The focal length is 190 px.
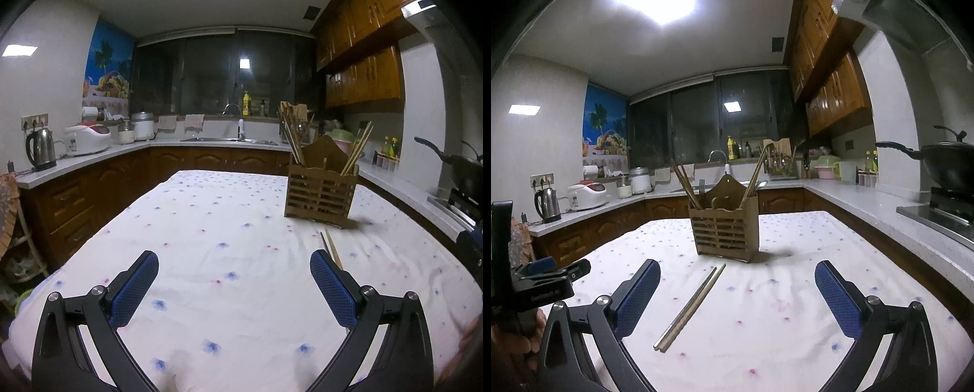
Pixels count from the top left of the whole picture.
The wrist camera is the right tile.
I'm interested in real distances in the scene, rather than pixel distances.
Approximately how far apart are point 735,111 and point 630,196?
1.536 m

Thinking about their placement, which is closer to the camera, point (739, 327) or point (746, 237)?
point (739, 327)

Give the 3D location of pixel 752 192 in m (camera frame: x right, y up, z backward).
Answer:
(0.032, 0.030, -0.383)

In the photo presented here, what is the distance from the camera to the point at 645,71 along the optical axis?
5.158 feet

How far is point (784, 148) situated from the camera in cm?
172.2

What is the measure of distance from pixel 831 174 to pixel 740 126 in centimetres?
116.3

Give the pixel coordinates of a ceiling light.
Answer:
(675,5)

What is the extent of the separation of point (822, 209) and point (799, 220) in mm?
362

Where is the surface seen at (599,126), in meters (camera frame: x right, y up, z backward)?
(-1.628, 0.957, -1.610)

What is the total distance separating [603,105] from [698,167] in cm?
153.7

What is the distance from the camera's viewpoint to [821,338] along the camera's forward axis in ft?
0.518

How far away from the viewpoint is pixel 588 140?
1467 millimetres

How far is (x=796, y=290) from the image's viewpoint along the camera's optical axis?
0.260m

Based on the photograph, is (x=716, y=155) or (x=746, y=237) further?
(x=716, y=155)

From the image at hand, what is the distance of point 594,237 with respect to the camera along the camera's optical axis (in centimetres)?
97.4

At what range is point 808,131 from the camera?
1928 millimetres

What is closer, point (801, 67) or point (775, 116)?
point (801, 67)

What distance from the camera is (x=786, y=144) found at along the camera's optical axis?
176.3 cm
